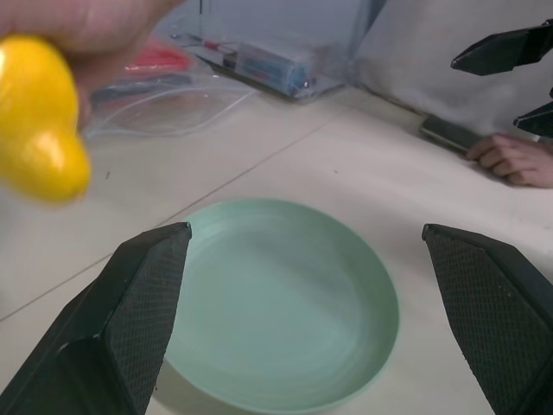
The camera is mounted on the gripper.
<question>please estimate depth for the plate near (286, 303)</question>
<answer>I'd estimate 27.0 centimeters.</answer>
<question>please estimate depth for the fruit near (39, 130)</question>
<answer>I'd estimate 11.5 centimeters.</answer>
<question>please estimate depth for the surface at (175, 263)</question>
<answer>I'd estimate 9.0 centimeters.</answer>
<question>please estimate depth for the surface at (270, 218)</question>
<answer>I'd estimate 33.6 centimeters.</answer>
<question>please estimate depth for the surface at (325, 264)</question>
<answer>I'd estimate 30.8 centimeters.</answer>
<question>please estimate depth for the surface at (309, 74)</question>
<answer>I'd estimate 63.8 centimeters.</answer>
